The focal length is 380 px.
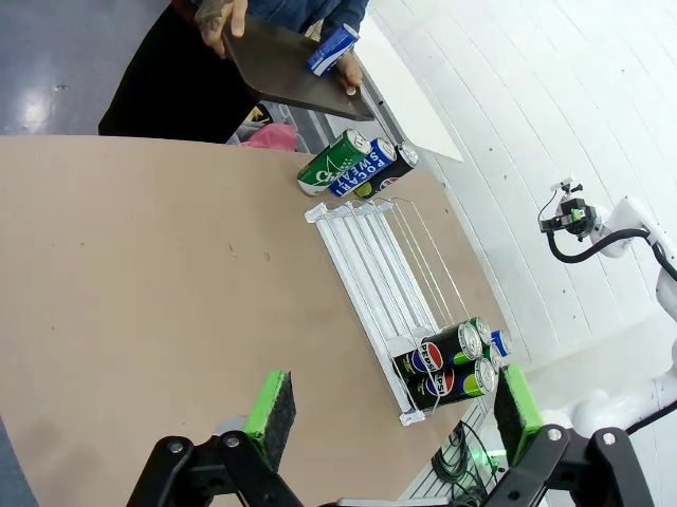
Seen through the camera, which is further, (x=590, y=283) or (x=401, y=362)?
(x=590, y=283)

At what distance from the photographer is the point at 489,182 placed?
6.205 feet

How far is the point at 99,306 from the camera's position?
0.323 meters

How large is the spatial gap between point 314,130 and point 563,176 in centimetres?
147.8

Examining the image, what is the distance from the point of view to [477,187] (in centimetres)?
193.7

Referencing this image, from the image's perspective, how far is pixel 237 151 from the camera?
0.559 m

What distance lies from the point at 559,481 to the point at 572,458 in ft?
0.035

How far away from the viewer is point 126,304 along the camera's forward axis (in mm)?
344

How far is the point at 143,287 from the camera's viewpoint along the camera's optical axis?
366 millimetres

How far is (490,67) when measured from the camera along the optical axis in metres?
1.754

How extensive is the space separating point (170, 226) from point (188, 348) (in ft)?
0.475

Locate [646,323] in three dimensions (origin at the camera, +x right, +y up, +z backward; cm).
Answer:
(153.5, -32.7, -144.4)

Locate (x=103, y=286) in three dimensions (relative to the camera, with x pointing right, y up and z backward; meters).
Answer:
(-0.234, -0.029, -0.333)

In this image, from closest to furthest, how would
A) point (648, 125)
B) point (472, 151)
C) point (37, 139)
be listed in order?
1. point (37, 139)
2. point (648, 125)
3. point (472, 151)

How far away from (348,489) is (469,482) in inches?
24.69

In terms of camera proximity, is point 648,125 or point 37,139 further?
point 648,125

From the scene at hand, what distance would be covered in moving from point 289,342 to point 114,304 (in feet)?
0.734

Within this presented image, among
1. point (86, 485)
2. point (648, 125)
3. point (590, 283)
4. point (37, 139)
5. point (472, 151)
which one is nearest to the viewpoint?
point (86, 485)

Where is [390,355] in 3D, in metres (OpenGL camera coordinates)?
(0.084, -0.154, -0.591)

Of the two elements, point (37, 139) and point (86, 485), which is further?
point (37, 139)

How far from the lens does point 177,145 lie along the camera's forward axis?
1.563ft

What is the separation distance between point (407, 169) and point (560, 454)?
0.663m

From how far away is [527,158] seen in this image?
1.742 meters
